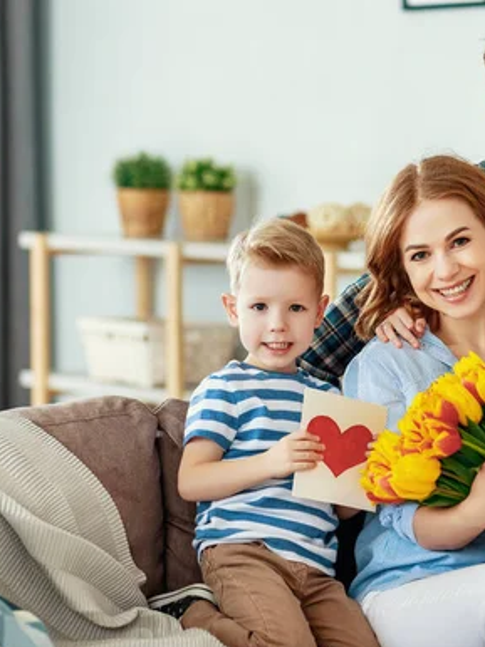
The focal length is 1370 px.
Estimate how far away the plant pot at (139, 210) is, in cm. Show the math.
Endpoints: (116, 196), (170, 196)
Physical span ≈ 18.8 cm
Span in the image = 170 - 116 = 54 px
Depth = focal length · physical span / span in the image = 1370 · 18.8 / 54 = 477.0 cm
